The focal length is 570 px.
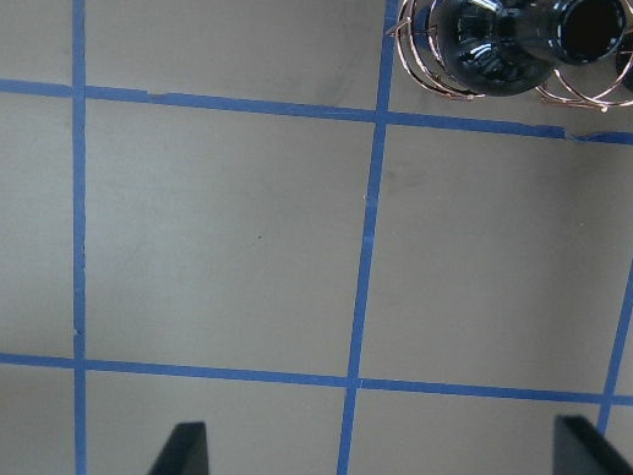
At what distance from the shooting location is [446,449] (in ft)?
1.75

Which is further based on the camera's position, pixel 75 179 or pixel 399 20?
pixel 75 179

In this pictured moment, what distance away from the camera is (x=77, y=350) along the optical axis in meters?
0.51

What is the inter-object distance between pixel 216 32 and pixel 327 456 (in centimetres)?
38.7

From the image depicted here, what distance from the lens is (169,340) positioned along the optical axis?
0.51 m

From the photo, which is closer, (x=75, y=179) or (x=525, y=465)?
(x=75, y=179)

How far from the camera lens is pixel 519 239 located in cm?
48.5

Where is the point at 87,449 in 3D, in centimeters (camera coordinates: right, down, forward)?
(-21.1, 19.6, 53.8)

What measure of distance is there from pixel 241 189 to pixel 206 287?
92 millimetres

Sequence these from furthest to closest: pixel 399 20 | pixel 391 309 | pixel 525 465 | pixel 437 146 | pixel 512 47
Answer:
pixel 525 465 > pixel 391 309 > pixel 437 146 > pixel 399 20 > pixel 512 47

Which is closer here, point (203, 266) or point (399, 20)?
point (399, 20)

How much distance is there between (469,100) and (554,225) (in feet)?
0.43

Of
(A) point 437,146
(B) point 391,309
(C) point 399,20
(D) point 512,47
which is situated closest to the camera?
(D) point 512,47

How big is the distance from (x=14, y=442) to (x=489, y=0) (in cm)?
54.2

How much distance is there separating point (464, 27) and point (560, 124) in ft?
0.71

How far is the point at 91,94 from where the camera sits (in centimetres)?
45.9

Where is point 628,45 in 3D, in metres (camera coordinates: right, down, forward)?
(0.238, -0.146, 0.422)

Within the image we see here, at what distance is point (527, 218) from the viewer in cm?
48.0

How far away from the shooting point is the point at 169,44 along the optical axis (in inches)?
17.67

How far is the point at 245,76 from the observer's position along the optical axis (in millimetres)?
454

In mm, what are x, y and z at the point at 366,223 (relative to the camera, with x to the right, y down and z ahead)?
(43, -12, 483)

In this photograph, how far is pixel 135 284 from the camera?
1.634 ft

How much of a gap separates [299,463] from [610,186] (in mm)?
373
